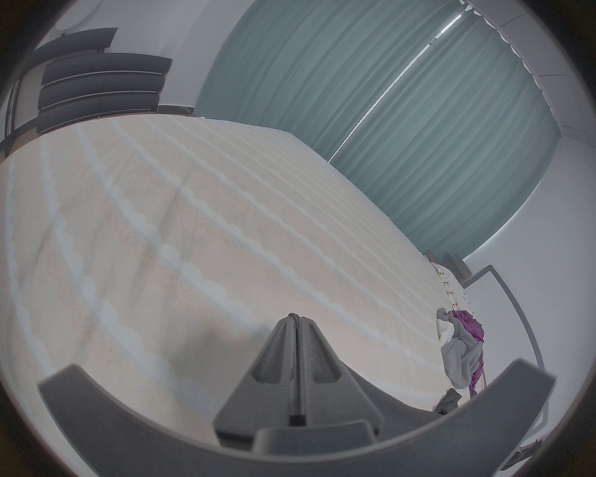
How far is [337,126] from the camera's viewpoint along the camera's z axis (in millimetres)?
1135

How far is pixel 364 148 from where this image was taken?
115.2 centimetres

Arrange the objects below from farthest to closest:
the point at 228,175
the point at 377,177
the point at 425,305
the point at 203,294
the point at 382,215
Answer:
1. the point at 377,177
2. the point at 382,215
3. the point at 425,305
4. the point at 228,175
5. the point at 203,294

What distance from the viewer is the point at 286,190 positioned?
352mm

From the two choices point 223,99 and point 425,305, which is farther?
point 223,99

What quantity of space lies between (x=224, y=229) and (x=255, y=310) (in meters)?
0.101

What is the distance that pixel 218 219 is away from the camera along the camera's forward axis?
0.626 ft

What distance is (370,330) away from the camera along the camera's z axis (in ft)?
0.709

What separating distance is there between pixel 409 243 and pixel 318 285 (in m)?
1.069

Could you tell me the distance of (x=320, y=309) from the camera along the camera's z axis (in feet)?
0.632

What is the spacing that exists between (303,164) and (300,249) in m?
0.477

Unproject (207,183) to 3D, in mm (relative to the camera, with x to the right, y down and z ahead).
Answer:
(-139, -85, 220)

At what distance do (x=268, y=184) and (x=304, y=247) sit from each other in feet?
0.524

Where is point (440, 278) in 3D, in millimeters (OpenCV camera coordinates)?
(1120, 309, 983)

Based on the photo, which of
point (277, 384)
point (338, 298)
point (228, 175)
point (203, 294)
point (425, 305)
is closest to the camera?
point (277, 384)

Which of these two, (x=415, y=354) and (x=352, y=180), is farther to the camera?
(x=352, y=180)

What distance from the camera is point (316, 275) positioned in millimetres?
229

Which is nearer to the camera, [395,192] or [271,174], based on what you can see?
[271,174]

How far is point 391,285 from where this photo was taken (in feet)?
1.204

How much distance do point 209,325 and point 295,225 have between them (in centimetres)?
20.6

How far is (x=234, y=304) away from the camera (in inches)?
5.44

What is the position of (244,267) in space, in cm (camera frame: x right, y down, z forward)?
(-5.8, 3.2, 17.1)

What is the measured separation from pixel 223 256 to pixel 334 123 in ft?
4.639
